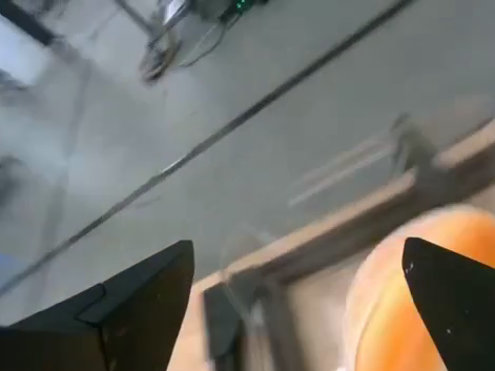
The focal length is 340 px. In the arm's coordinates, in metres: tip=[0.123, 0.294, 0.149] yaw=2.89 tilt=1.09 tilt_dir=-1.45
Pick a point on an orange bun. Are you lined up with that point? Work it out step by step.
Orange bun: at (390, 348)
Going straight down, the gripper lands at: (403, 320)
Offset right in the image ~ -0.012 m
Offset up in the image ~ -0.011 m
Image right, in the arm's axes = (cos(yaw), sin(yaw)) = (cos(2.89), sin(2.89)) = (-0.969, 0.249)
Image up, in the arm's axes = (-sin(yaw), cos(yaw)) = (-0.249, -0.969)
Move = offset right * image right + offset up * image up = -0.012 * (-0.969, 0.249) + (-0.011) * (-0.249, -0.969) = (0.014, 0.008) m
New position = tip + move = (0.123, 0.294) + (0.014, 0.008) = (0.137, 0.302) m
Distance to move = sqrt(0.014**2 + 0.008**2) = 0.016 m
Lined up (within 0.02 m)? 0.016 < 0.02, so yes
